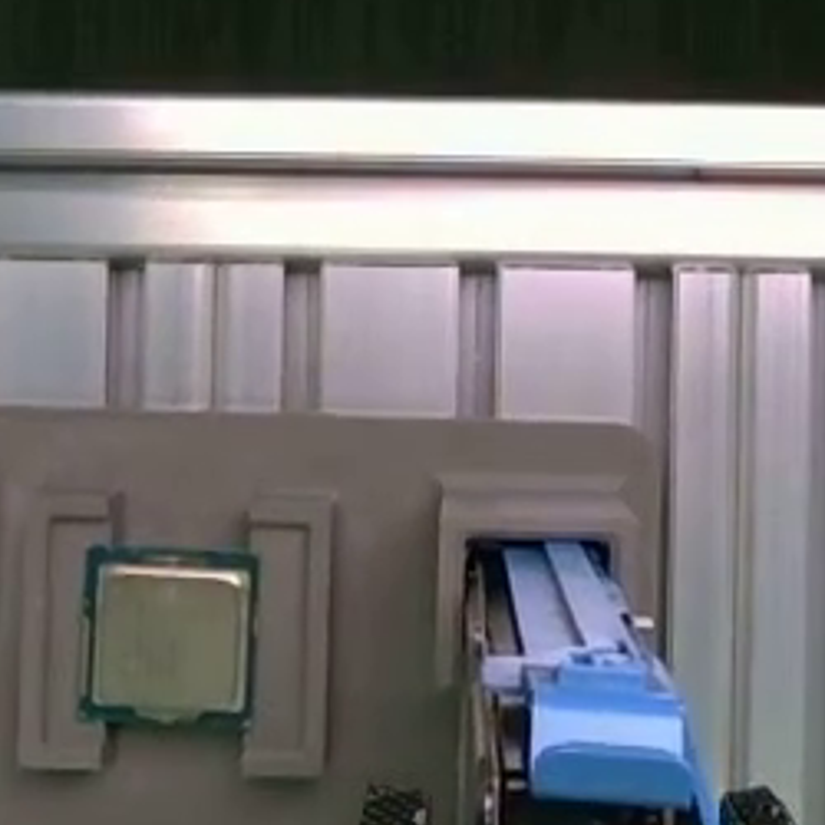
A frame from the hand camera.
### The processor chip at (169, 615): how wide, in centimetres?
Something like 3.5 cm.

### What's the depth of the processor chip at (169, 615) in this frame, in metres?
About 0.272 m.

